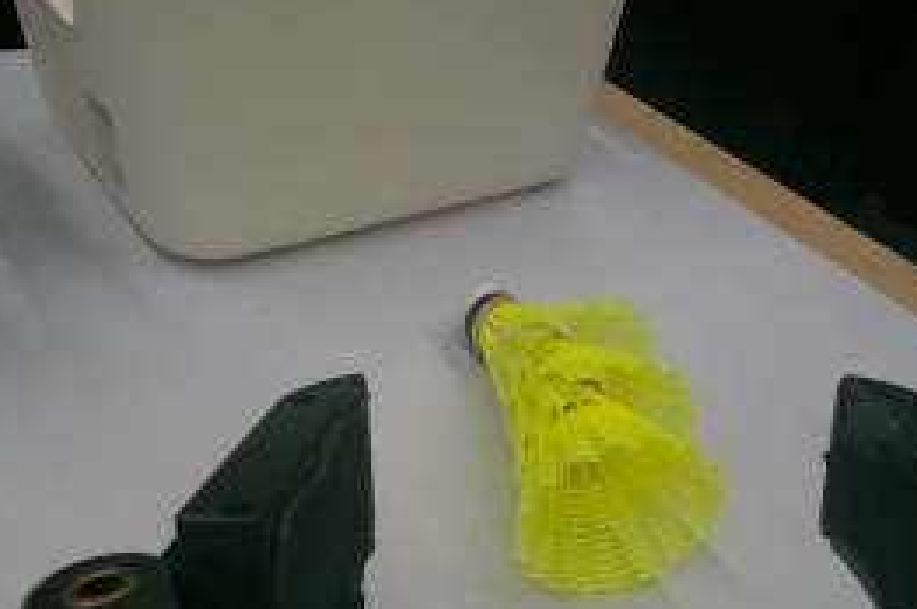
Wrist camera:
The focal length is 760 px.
length (the yellow shuttlecock) = 3.8 inches
